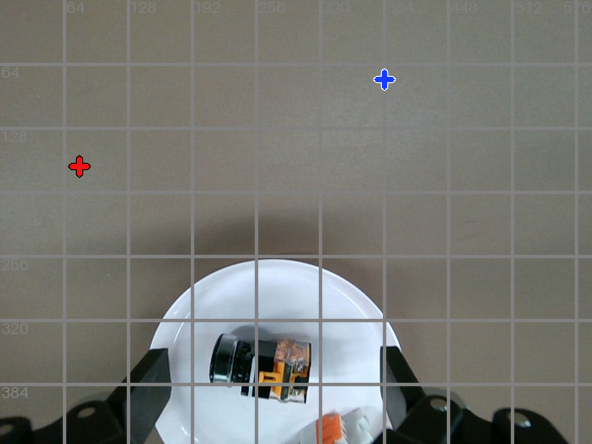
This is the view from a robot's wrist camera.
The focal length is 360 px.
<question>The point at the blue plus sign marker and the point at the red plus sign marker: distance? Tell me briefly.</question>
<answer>Around 22.7 centimeters.</answer>
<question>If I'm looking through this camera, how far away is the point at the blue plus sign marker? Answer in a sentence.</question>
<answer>Its depth is about 24.6 centimeters.</answer>
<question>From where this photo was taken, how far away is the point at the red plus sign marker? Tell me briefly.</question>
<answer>Depth: 25.8 centimeters.</answer>
